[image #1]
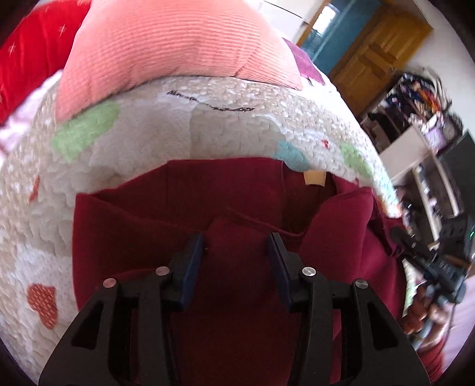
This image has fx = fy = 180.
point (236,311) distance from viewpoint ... 3.9 in.
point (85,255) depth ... 3.2 in.
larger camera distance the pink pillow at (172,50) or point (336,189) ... Point (336,189).
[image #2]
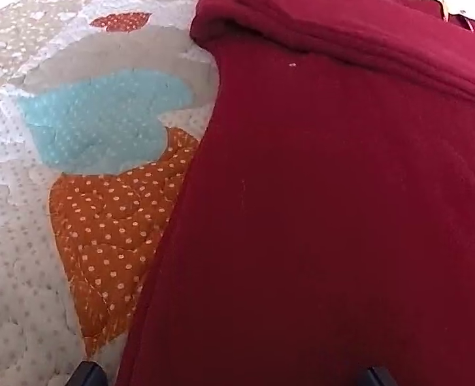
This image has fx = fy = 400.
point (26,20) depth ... 10.9 in.
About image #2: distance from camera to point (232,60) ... 8.5 in.
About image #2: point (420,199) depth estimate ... 6.3 in.
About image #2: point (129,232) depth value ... 5.6 in.
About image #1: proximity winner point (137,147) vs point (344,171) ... Point (137,147).
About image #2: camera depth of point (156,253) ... 5.2 in.
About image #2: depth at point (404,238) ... 5.7 in.
